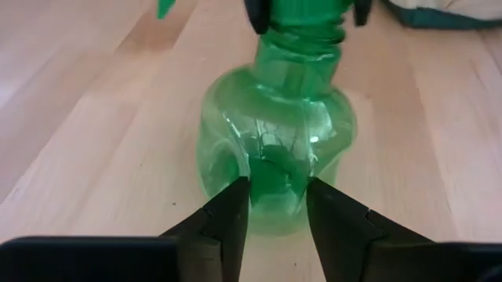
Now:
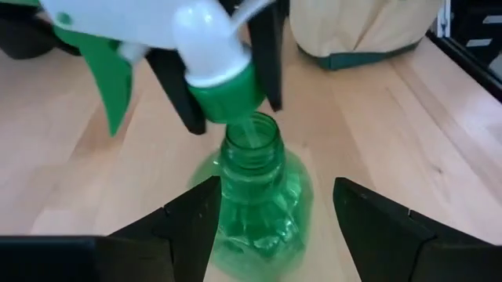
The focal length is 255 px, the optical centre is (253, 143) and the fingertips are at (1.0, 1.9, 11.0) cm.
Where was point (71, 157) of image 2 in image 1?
[118, 49]
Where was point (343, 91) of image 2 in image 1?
[421, 53]
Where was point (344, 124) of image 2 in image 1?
[414, 87]
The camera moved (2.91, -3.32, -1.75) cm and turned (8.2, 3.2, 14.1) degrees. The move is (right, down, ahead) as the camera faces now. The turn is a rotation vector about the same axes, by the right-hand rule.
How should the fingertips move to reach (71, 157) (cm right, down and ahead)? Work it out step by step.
In image 1: (118, 49)
Lens distortion: small
Without the rotation = (118, 49) rotated by (-8.2, -3.2, -14.1) degrees = (89, 123)
Disparity in y = 123 - 157 = -34 px
Pixels from centre = 123 - 143 = -20 px
Depth = (focal length × move down - pixels from centre × move ahead) / disparity = (255 × (-3.32) - (-20) × (-1.75)) / (-34) = (-846.6 - 35) / (-34) = -881.6 / (-34) = 25.9 cm
Right of the camera ≈ -18.7 cm
Down from the camera ≈ 1.4 cm
From the fingertips = (right, down, depth) - fingertips = (-18.7, 1.4, 25.9) - (1.0, 1.9, 11.0) = (-19.7, -0.5, 14.9) cm
Would closing now pinch that exact spot? no
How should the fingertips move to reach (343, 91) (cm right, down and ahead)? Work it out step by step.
In image 1: (421, 53)
Lens distortion: small
Without the rotation = (421, 53) rotated by (-8.2, -3.2, -14.1) degrees = (374, 61)
Disparity in x = 374 - 343 = 31 px
Pixels from centre = 374 - 253 = 121 px
Depth = (focal length × move right - pixels from centre × move ahead) / disparity = (255 × 2.91 - 121 × (-1.75)) / 31 = (742.05 - (-211.75)) / 31 = 953.8 / 31 = 30.8 cm
Right of the camera = (x - centre x) × depth / focal length = (343 - 253) × 30.8 / 255 = 10.9 cm
Down from the camera = (y - centre y) × depth / focal length = (91 - 143) × 30.8 / 255 = -6.3 cm
From the fingertips = (right, down, depth) - fingertips = (10.9, -6.3, 30.8) - (1.0, 1.9, 11.0) = (9.9, -8.2, 19.8) cm
Would closing now pinch that exact spot? no
